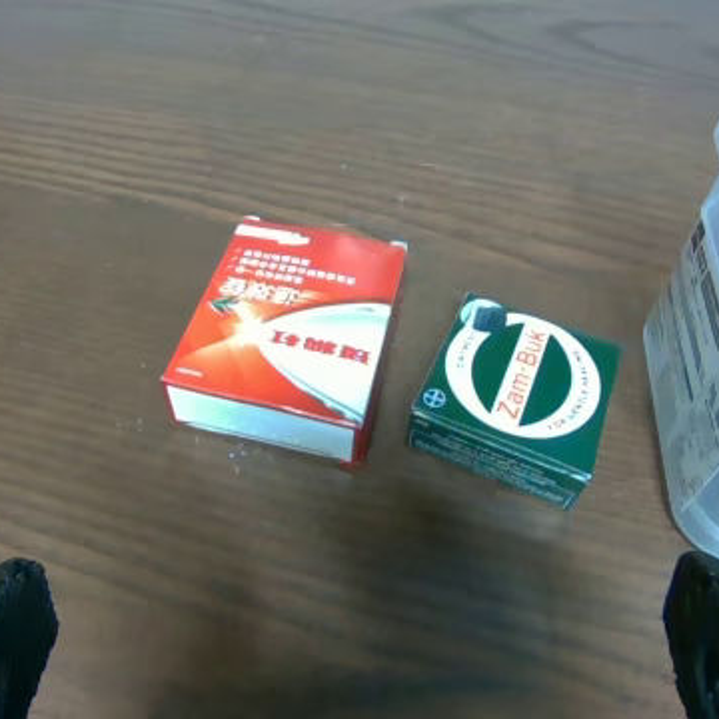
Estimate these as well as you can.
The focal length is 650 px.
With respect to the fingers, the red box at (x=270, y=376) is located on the left.
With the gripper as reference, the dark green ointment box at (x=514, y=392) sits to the right.
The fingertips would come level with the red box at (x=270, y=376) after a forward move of 13 cm.
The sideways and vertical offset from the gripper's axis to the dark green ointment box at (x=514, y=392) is 6 cm to the right and 4 cm down.
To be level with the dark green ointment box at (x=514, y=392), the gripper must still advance 13 cm.
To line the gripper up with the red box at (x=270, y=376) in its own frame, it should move 2 cm to the left and 3 cm down.
